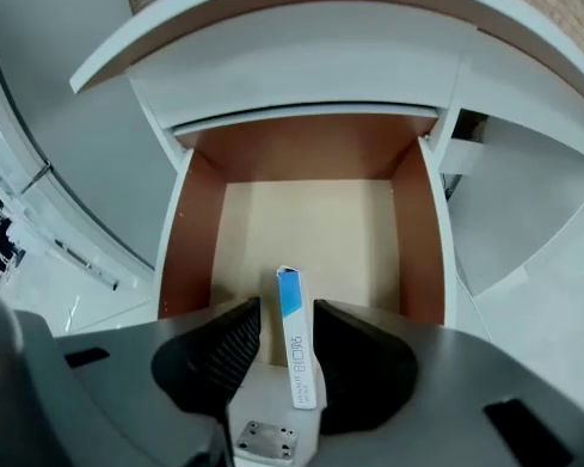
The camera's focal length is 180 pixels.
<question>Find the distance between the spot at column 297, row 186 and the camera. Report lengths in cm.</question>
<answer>24.7 centimeters.</answer>
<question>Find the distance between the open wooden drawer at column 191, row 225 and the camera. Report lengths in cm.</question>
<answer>19.5 centimeters.</answer>
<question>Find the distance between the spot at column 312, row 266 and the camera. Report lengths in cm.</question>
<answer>22.8 centimeters.</answer>
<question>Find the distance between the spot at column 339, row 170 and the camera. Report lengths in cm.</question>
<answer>21.8 centimeters.</answer>
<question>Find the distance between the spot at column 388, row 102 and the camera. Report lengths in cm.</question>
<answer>11.6 centimeters.</answer>
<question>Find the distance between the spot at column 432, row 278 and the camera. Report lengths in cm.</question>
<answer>14.2 centimeters.</answer>
